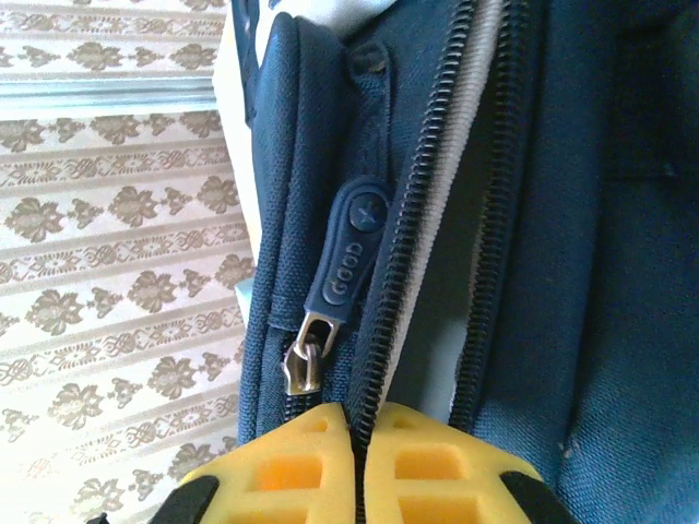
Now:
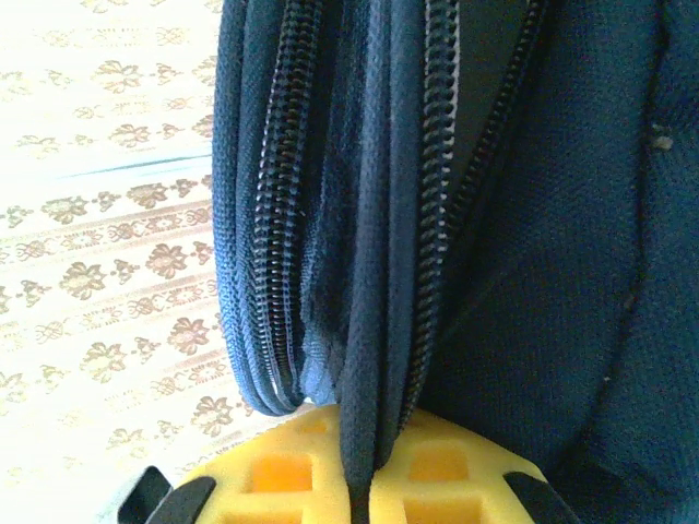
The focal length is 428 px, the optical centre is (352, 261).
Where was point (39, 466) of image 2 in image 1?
out of view
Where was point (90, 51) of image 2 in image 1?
out of view
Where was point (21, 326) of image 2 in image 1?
out of view
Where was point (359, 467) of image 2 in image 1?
on the gripper
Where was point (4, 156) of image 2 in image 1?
out of view
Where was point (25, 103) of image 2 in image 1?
out of view
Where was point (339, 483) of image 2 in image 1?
on the gripper
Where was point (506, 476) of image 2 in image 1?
on the gripper
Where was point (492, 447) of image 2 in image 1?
on the gripper
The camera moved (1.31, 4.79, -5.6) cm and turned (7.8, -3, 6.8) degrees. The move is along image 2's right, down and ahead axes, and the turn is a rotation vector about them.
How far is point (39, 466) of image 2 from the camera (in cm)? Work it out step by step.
Same point in image 1: out of view, so can't triangulate
Estimated depth ~ 61.1 cm
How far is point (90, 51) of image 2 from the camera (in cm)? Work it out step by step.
Same point in image 1: out of view, so can't triangulate
Estimated depth ~ 53.7 cm
